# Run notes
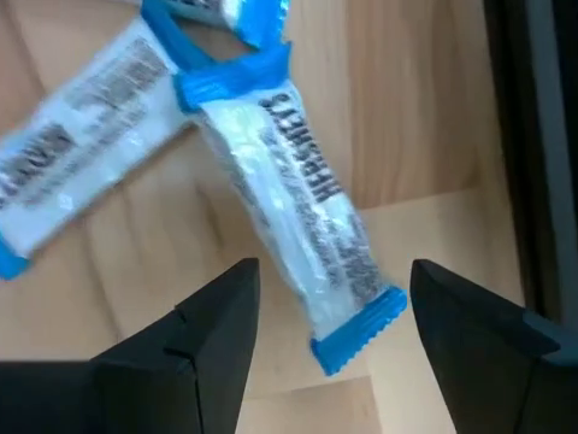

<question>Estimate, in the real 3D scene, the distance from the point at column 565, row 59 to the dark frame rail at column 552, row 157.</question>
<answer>Approx. 2.6 cm</answer>
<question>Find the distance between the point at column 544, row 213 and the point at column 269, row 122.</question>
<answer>Approx. 8.4 cm</answer>
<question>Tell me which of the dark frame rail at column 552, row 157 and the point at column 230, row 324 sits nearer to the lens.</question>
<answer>The point at column 230, row 324</answer>
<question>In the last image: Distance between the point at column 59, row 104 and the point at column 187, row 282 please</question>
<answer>Approx. 6.2 cm</answer>
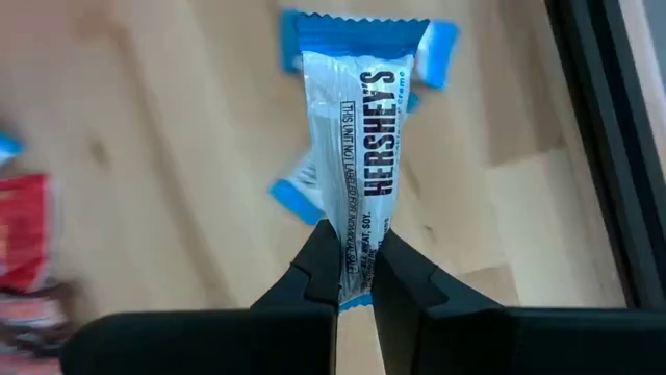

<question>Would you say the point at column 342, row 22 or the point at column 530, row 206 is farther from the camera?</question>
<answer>The point at column 530, row 206</answer>
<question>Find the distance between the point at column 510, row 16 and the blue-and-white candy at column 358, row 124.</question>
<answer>Approx. 15.1 cm</answer>
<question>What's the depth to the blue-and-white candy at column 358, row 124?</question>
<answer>Approx. 8.0 cm</answer>
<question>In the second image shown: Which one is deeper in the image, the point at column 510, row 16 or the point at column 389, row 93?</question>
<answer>The point at column 510, row 16</answer>
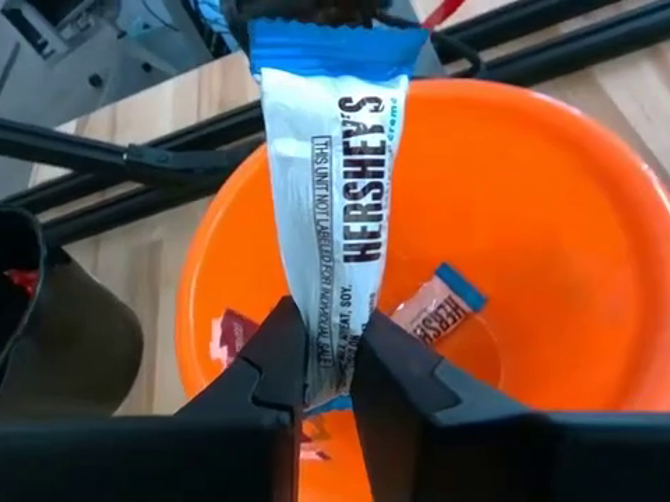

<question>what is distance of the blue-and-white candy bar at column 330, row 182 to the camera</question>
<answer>Approx. 8.0 cm</answer>
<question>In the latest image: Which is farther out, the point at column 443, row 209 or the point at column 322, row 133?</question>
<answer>The point at column 443, row 209</answer>
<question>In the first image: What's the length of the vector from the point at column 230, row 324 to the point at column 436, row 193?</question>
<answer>Approx. 7.6 cm</answer>
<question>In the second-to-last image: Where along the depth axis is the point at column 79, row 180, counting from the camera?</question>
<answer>Approx. 22.4 cm</answer>
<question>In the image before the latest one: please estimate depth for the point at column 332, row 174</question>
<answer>Approx. 8.5 cm</answer>
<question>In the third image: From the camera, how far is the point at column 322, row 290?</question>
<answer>Approx. 8.7 cm</answer>
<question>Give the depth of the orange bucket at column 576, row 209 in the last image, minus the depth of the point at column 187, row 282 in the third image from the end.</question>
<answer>4.8 cm</answer>
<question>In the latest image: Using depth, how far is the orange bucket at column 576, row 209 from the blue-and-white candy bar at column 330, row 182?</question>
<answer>Approx. 13.0 cm</answer>
